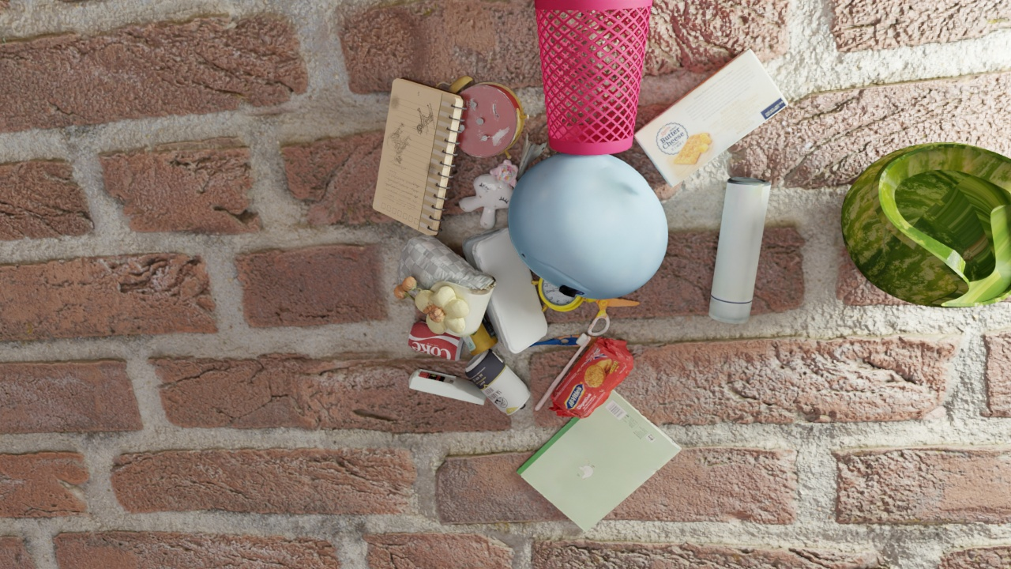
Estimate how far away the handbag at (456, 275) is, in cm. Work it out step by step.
Endpoints: (400, 256), (485, 314)
Real span ≈ 16.5 cm
Span in pixels = sqrt((485 - 400)^2 + (314 - 256)^2) = 103 px
Focal length ≈ 720 px
Depth = focal length * real span / span in pixels = 720 * 16.5 / 103 = 115.3 cm
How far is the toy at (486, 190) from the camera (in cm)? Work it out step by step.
Endpoints: (517, 170), (479, 223)
Real span ≈ 10.9 cm
Span in pixels = sqrt((517 - 479)^2 + (223 - 170)^2) = 65 px
Depth = focal length * real span / span in pixels = 720 * 10.9 / 65 = 120.7 cm
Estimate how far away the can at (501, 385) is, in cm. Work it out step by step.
Endpoints: (473, 356), (523, 408)
Real span ≈ 12.8 cm
Span in pixels = sqrt((523 - 473)^2 + (408 - 356)^2) = 72 px
Depth = focal length * real span / span in pixels = 720 * 12.8 / 72 = 128.0 cm
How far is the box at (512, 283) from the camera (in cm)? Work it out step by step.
Endpoints: (485, 232), (528, 347)
Real span ≈ 21.3 cm
Span in pixels = sqrt((528 - 485)^2 + (347 - 232)^2) = 123 px
Depth = focal length * real span / span in pixels = 720 * 21.3 / 123 = 124.7 cm
